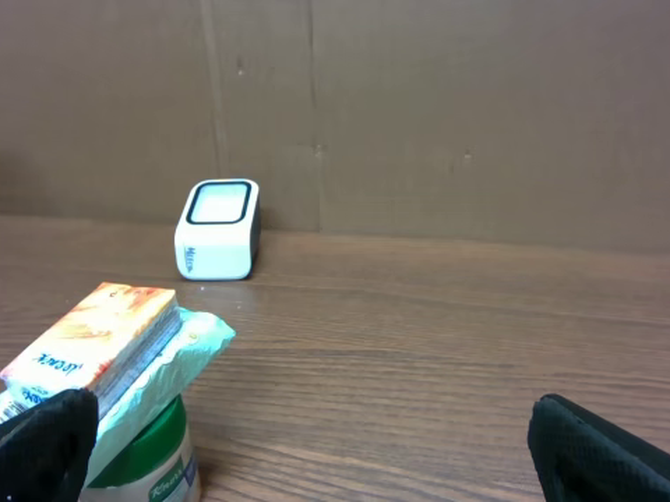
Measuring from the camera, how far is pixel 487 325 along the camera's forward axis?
0.44 meters

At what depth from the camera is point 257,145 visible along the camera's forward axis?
0.63m

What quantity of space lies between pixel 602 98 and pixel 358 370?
0.41 metres

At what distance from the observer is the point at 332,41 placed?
1.792 feet

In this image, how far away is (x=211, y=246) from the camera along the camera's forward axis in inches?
20.11

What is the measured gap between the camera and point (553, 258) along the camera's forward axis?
1.849ft

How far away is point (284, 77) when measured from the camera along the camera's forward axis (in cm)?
57.7

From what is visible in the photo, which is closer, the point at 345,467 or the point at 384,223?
the point at 345,467

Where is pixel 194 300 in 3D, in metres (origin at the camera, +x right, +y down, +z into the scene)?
(-0.155, 0.055, 0.495)

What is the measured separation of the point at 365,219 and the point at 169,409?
0.44 meters

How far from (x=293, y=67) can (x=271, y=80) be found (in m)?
0.04

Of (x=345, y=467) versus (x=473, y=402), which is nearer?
(x=345, y=467)

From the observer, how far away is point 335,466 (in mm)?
300

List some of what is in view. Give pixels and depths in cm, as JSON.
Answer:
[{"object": "cardboard wall", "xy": [501, 113], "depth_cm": 54.2}]

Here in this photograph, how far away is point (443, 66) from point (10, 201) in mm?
753

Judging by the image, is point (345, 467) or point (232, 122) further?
point (232, 122)

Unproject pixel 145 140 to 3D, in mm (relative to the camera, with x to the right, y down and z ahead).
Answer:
(-282, -165, 661)

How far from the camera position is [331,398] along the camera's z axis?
35.6 cm
